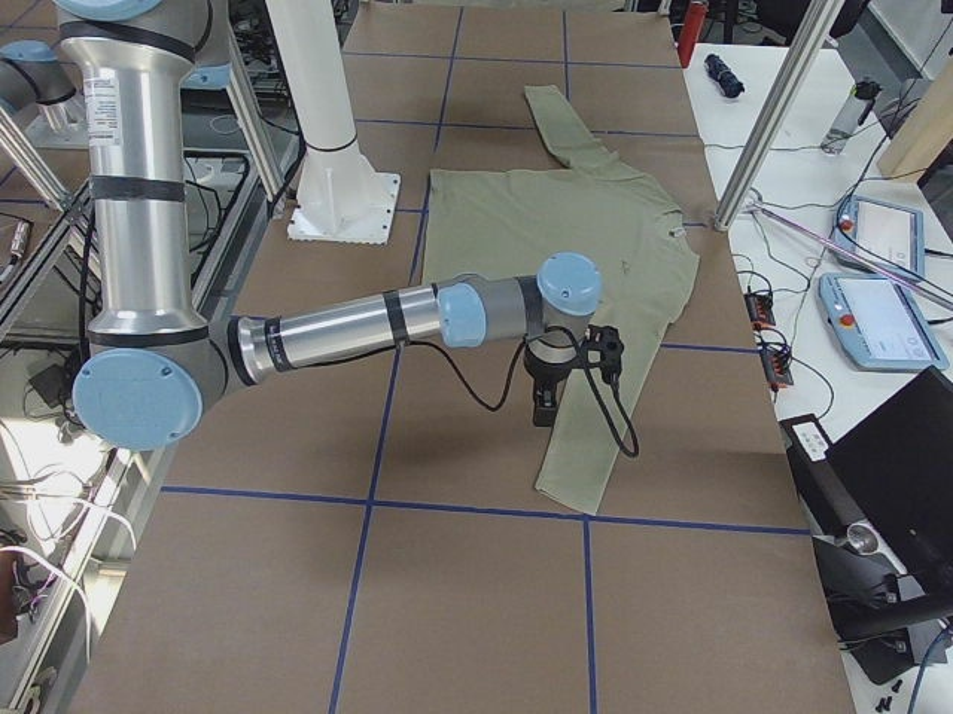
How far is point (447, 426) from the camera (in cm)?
111.1
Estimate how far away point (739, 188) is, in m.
1.321
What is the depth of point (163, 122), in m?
0.556
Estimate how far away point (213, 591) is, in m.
0.933
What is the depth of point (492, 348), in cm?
122.5
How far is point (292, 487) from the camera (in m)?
1.037
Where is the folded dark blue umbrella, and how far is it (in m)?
(725, 78), 1.994 m
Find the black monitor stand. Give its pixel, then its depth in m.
(873, 607), 0.974 m
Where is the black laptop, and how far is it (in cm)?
(886, 481), 89.7 cm
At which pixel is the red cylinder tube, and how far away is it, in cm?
(691, 27), 197.8 cm
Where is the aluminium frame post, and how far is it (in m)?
(797, 61), 1.074 m
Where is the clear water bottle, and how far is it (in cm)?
(849, 118), 183.4 cm
